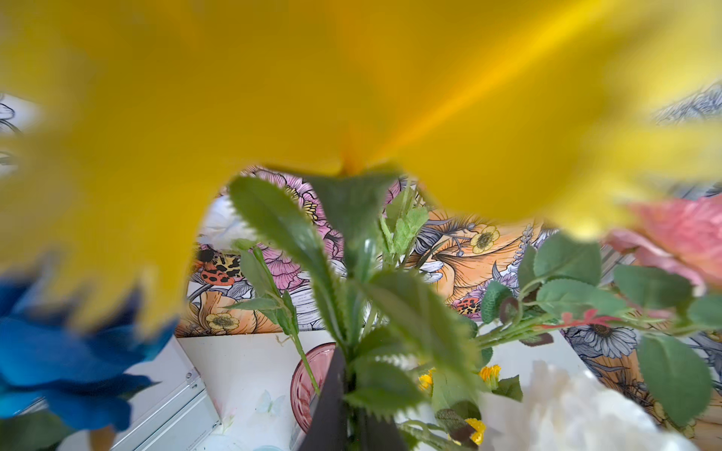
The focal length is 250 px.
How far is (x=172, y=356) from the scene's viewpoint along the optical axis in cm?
34.1

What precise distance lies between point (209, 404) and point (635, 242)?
0.494 meters

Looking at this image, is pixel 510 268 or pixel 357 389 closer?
pixel 357 389

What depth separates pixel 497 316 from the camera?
19.6cm

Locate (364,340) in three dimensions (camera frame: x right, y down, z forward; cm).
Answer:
(0.4, 3.9, 8.6)

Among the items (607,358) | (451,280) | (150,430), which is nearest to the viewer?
(150,430)

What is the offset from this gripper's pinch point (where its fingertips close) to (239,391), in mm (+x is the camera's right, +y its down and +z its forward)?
(-207, 243, 364)

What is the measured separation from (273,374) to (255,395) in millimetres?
42

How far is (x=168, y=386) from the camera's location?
1.035ft

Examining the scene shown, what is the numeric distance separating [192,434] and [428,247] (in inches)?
18.25

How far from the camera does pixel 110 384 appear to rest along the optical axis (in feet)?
0.326

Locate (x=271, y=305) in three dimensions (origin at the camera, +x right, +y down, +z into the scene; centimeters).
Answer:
(-8.5, 8.5, 26.3)

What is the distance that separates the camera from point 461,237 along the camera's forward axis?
0.480 m

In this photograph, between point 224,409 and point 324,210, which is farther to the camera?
point 224,409

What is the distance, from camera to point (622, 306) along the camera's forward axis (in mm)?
139

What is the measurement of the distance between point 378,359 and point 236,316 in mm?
509

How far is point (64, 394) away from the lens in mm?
89

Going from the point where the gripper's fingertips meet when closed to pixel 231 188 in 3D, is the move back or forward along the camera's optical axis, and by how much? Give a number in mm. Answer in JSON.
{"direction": "back", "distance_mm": 23}

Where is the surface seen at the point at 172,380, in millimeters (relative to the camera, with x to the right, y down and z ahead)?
(-229, 193, 322)

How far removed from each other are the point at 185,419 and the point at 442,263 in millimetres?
474

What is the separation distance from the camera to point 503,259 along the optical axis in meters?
0.543

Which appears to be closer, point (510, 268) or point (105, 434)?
point (105, 434)

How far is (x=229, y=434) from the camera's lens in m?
0.411

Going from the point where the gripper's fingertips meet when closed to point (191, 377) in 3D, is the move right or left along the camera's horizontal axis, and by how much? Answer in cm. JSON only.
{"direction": "left", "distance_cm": 20.9}

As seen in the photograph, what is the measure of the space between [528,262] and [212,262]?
42.9 cm

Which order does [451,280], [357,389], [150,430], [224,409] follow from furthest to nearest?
[451,280]
[224,409]
[150,430]
[357,389]

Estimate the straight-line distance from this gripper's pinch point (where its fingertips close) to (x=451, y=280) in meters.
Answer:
0.511
